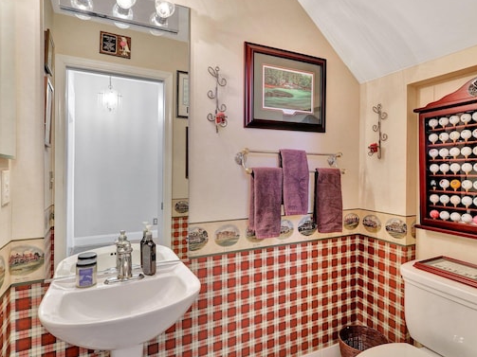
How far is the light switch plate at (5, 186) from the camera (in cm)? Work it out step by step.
Opposite edges: (5, 170), (5, 206)
Physical size ≈ 13.4 cm
Size in the image = 206 - 170 = 36 px
Focal length ≈ 300 px
Distance from the camera = focal length · physical size / size in the image = 300 · 13.4 / 36 = 111.7 cm
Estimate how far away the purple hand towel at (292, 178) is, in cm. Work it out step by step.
Opposite edges: (293, 149), (297, 215)
Physical size ≈ 36.9 cm
Size in the image = √((297 - 293)² + (215 - 149)²) = 66 px
Distance from the camera = focal length · physical size / size in the image = 300 · 36.9 / 66 = 167.7 cm
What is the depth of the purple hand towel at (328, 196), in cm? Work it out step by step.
Opposite edges: (328, 168), (328, 233)
Physical size ≈ 38.5 cm
Size in the image = 233 - 168 = 65 px
Distance from the camera = focal length · physical size / size in the image = 300 · 38.5 / 65 = 177.7 cm
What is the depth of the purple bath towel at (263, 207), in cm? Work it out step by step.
Opposite edges: (267, 167), (265, 239)
Physical size ≈ 38.0 cm
Size in the image = √((267 - 265)² + (239 - 167)²) = 72 px
Distance from the camera = focal length · physical size / size in the image = 300 · 38.0 / 72 = 158.3 cm
